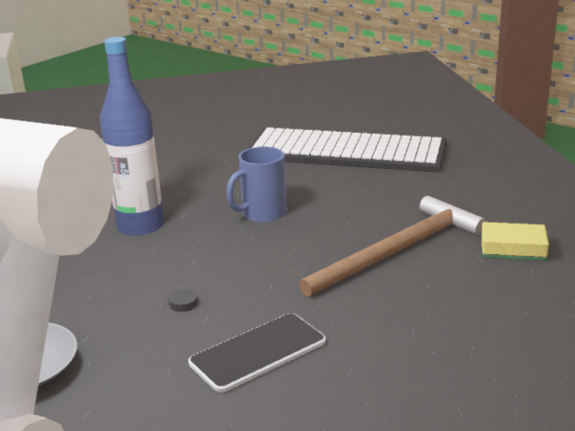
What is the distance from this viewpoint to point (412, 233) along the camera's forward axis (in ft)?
4.077

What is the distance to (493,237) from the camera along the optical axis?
3.964ft

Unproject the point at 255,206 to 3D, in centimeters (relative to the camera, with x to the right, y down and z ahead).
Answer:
(-5.0, -1.3, 133.4)

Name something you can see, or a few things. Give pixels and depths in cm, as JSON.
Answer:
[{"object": "cap", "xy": [182, 300], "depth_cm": 112.7}, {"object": "mug", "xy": [260, 184], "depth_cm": 131.3}]

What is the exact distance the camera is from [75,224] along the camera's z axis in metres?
0.674

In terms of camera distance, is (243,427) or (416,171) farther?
(416,171)

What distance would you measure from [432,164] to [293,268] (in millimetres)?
400

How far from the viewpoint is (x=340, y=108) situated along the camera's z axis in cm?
179.1

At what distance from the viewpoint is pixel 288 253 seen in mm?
1250

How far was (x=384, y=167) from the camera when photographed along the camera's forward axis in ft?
4.932

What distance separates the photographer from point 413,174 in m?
1.479

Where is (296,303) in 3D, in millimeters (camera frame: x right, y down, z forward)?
(13, 118, 1129)

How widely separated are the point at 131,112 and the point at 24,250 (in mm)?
607

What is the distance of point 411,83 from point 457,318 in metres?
0.936

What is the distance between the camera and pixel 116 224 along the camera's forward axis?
133.6 centimetres

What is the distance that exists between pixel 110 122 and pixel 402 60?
1.023m

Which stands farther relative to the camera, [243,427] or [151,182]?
[151,182]

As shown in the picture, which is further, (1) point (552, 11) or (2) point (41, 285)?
(1) point (552, 11)
